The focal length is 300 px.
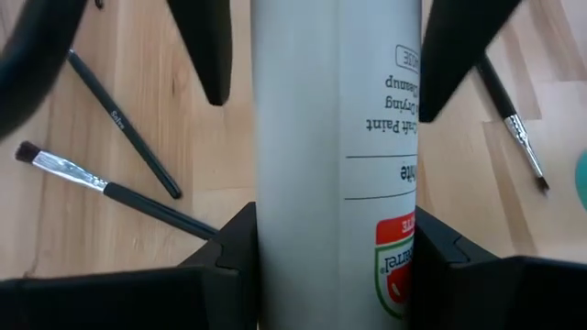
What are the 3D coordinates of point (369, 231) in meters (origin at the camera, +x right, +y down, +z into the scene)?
(0.017, 0.014, 0.067)

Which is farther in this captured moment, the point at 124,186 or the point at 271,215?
the point at 124,186

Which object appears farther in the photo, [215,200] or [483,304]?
[215,200]

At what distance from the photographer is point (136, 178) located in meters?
0.159

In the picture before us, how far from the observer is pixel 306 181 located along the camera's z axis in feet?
0.218

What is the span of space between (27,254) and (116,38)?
5.06 inches

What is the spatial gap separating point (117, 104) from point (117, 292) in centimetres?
16.1

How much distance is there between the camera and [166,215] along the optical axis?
0.501 ft

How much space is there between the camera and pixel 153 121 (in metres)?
0.168

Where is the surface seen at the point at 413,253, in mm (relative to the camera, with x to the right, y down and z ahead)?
(30, 22, 76)

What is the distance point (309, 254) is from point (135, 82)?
0.160 metres

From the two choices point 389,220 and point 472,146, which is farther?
point 472,146

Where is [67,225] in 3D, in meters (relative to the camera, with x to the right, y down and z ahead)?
(-0.117, 0.029, 0.150)

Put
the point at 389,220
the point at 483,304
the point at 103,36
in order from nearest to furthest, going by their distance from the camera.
the point at 483,304 < the point at 389,220 < the point at 103,36

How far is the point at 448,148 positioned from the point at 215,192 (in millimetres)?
140

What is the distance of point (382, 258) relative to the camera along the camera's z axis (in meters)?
0.069

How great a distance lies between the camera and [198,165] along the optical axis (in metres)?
0.164

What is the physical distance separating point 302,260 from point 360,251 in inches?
0.53

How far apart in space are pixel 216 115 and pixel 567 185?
8.55 inches

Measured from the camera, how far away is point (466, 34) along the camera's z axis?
7.2 cm

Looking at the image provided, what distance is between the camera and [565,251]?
0.170 metres

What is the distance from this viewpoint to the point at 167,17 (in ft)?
0.609

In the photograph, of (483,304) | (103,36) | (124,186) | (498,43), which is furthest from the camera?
(498,43)
